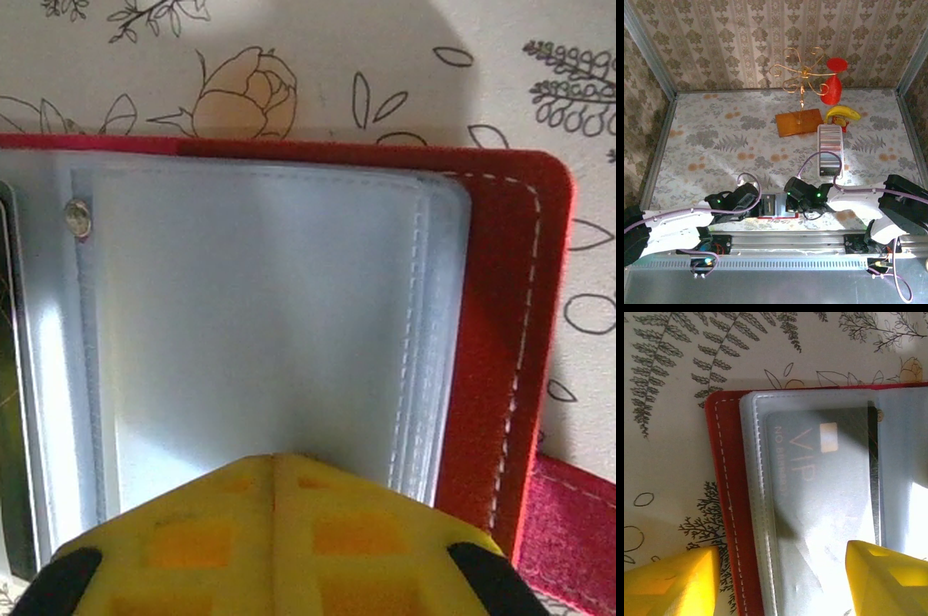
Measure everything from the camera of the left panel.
camera range to the card holder at (x=509, y=358): 7.1 cm
required vertical TCP shift to the small shiny metal snap at (x=76, y=220), wrist frame: Up by 3.9 cm
the small shiny metal snap at (x=76, y=220) camera depth: 9.8 cm
alignment offset from the tool axis to the card holder at (x=509, y=358): Right by 2.9 cm; up by 3.2 cm
